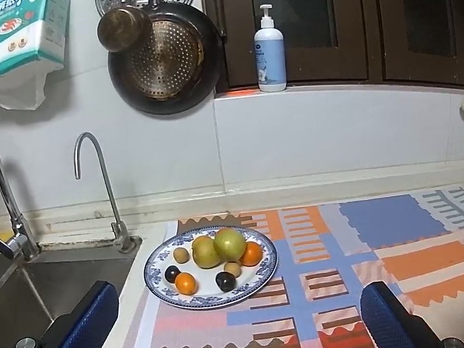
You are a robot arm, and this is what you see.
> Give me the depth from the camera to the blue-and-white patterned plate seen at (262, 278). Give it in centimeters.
41.7
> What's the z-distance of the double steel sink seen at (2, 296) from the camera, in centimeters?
44.1
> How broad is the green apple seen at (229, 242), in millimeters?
47
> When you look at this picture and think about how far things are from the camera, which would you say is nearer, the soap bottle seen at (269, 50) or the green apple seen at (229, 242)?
green apple
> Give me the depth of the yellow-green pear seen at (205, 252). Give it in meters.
0.450
